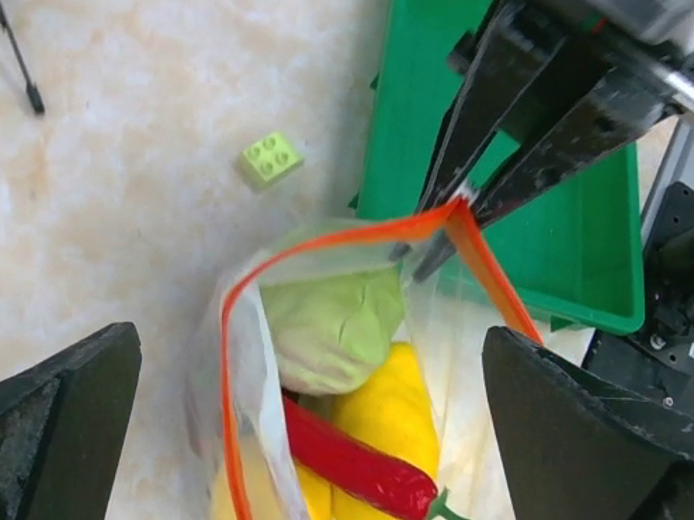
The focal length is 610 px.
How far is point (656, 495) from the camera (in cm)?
7.4
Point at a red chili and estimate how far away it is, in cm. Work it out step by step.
Pixel: (364, 471)
Edge pixels: (359, 500), (384, 452)
Apparent size = √((384 − 359)² + (500 − 452)²) = 54 px
True size ≈ 2.5 cm
Distance = focal length × true size / apparent size = 610 × 2.5 / 54 = 28.2 cm
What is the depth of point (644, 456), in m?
0.077
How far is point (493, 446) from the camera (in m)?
0.476
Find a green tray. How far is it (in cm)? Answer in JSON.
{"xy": [562, 242], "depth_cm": 56.1}
